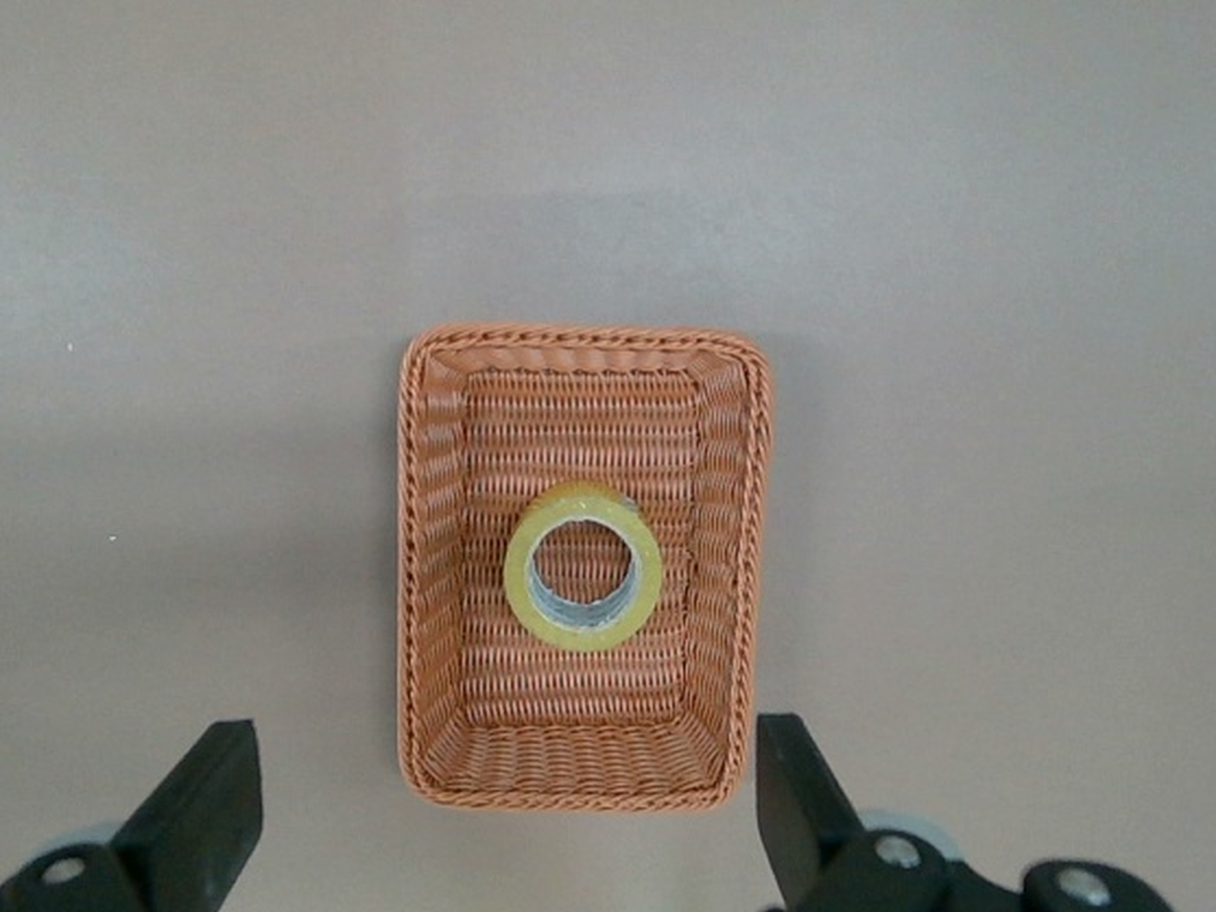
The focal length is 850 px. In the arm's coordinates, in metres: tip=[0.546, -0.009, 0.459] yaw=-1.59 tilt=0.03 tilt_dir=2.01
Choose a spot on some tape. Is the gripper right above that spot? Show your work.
Tape: at (575, 627)
Spot straight below the gripper: (557, 427)
Gap right in the picture ≈ 0.011 m
Gap up in the picture ≈ -0.139 m
Picture right, in the arm's axes = (cos(yaw), sin(yaw)) = (cos(-1.59), sin(-1.59)) = (-0.019, -1.000)
Picture up, in the arm's axes = (-sin(yaw), cos(yaw)) = (1.000, -0.019)
Move = gap right × picture right + gap up × picture up = 0.011 × (-0.019, -1.000) + (-0.139) × (1.000, -0.019) = (-0.139, -0.008) m
Target = tip + move = (0.546, -0.009) + (-0.139, -0.008) = (0.407, -0.017) m
Length of the move = √((-0.139)² + (-0.008)²) = 0.139 m
Lined up (within 0.02 m)? 0.139 ≥ 0.02, so no
